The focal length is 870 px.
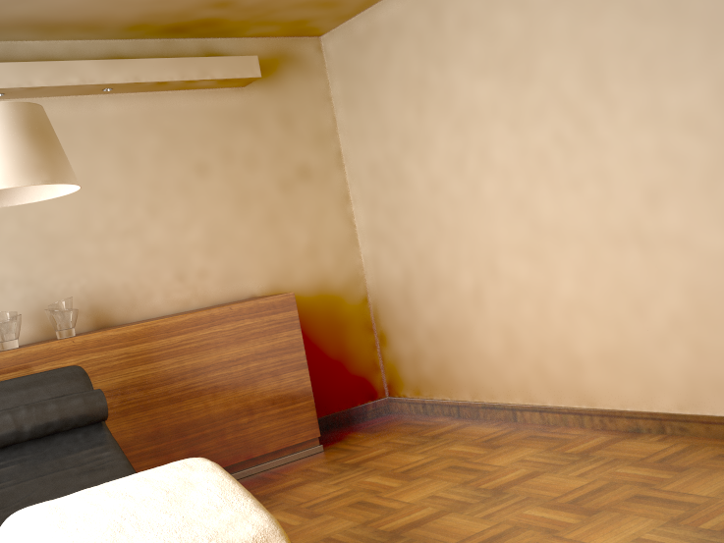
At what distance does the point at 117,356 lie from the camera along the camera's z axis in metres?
4.24

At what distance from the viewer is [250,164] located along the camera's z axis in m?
5.23

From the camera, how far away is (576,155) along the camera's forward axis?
159 inches

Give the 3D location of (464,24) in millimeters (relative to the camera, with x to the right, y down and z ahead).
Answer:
(535, -1298, 4501)

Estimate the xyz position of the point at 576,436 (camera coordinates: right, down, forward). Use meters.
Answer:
(1.01, 0.78, 4.16)

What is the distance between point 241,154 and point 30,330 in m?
1.59

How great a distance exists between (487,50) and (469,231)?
0.97 meters

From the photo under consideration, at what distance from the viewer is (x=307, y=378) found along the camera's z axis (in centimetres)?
482

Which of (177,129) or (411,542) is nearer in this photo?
(411,542)

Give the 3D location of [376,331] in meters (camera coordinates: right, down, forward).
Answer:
(0.09, 0.38, 5.63)

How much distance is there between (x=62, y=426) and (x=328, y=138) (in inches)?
111

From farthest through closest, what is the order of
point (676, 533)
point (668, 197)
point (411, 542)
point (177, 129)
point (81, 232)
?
point (177, 129), point (81, 232), point (668, 197), point (411, 542), point (676, 533)

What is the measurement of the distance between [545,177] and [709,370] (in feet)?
3.87

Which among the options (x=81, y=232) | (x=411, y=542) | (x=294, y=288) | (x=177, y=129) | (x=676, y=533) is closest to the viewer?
(x=676, y=533)

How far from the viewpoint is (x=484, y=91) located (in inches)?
176

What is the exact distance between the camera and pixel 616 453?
3760 millimetres

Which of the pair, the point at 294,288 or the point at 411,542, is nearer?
the point at 411,542

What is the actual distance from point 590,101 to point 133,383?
256 cm

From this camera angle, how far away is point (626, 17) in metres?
3.70

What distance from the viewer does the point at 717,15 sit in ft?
11.0

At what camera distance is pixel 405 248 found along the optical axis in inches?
206

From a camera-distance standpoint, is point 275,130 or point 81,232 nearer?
point 81,232

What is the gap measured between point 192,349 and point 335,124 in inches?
75.0
